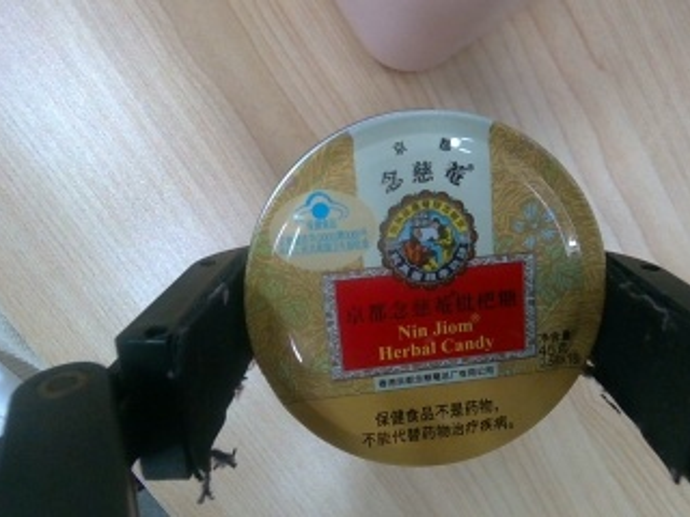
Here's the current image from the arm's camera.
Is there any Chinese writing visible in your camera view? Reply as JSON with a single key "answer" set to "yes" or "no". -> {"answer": "yes"}
Give me the depth of the point at (x=488, y=291). Use millimeters. Roughly is fine. Digits only. -> 81
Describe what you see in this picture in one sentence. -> A round, gold-patterned tin of Nin Jiom Herbal Candy is between two black gripper fingers above a light wood-grain surface, with part of a pale pink object at the top edge.
When you look at this picture and think about how far things are from the camera, which would you say is nearer, the point at (x=643, y=100) or the point at (x=328, y=259)? -> point at (x=328, y=259)
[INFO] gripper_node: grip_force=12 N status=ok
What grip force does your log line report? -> The log line reports a grip force of 12 N.
Is the round candy tin located at (x=425, y=285) out past 40 millimetres from the camera? -> yes
